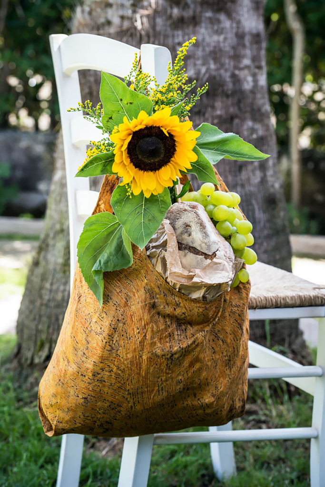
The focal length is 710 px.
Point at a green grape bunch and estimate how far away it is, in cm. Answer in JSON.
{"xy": [227, 223], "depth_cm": 108.2}
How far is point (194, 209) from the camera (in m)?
1.042
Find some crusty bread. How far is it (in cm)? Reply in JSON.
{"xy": [197, 236], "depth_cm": 102.4}
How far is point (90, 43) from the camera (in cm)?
131.0
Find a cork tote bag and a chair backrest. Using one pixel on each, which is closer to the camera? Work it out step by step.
Cork tote bag: pixel (145, 356), depth ≈ 105.9 cm
Chair backrest: pixel (75, 121), depth ≈ 143.4 cm
Compare the depths: 105.9 < 143.4
Closer: cork tote bag
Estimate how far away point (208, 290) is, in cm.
102.8
